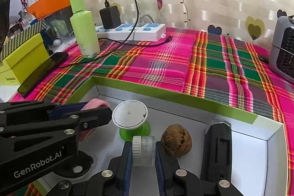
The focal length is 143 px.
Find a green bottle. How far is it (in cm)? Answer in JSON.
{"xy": [84, 26], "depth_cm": 24.2}
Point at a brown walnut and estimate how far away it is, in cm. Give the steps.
Location: (176, 140)
Edge pixels: (169, 125), (184, 155)
Span in the image = √((184 - 169)² + (155 - 125)²) = 34 px
True span ≈ 3.0 cm
Distance = focal length · true span / span in the image = 143 · 3.0 / 34 = 12.6 cm
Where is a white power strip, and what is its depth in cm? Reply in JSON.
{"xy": [133, 30], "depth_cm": 31.2}
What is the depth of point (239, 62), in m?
0.223
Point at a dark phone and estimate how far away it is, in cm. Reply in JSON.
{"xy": [43, 73], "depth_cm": 27.2}
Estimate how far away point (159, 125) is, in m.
0.155
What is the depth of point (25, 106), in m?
0.107
